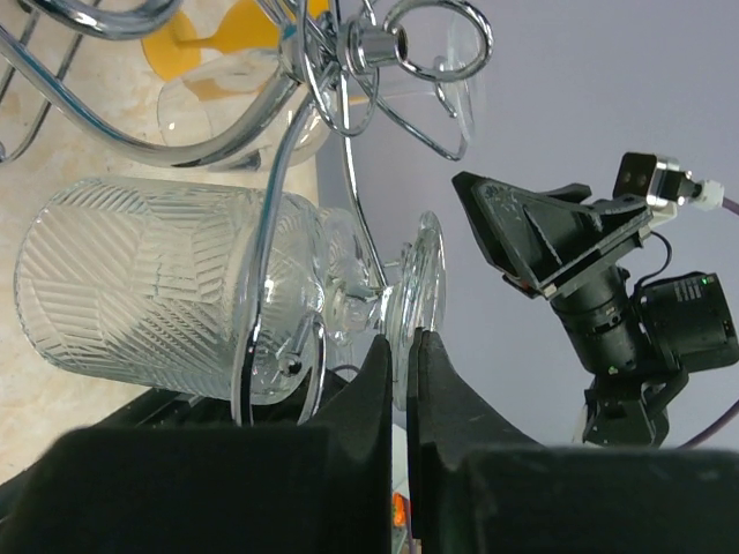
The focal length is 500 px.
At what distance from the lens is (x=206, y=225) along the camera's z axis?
0.144 m

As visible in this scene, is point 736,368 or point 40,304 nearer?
point 40,304

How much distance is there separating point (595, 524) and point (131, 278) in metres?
0.137

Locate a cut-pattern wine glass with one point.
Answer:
(143, 289)

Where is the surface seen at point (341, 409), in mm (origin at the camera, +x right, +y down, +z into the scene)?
(-5, 23, 89)

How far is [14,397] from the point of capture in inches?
15.95

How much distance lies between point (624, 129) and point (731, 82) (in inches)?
5.12

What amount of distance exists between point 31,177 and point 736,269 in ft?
2.582

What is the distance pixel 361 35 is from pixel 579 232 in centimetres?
24.0

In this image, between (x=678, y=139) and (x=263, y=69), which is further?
(x=678, y=139)

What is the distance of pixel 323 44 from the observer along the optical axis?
157mm

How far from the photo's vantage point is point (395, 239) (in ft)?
2.777

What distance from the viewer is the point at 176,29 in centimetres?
50.5

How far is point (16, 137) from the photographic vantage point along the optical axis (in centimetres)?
38.8

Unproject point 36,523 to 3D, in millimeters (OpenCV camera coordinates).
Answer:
(-20, 15, 32)

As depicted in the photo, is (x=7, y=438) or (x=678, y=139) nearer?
(x=7, y=438)

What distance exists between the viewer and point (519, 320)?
790 mm

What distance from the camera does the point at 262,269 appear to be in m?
0.135
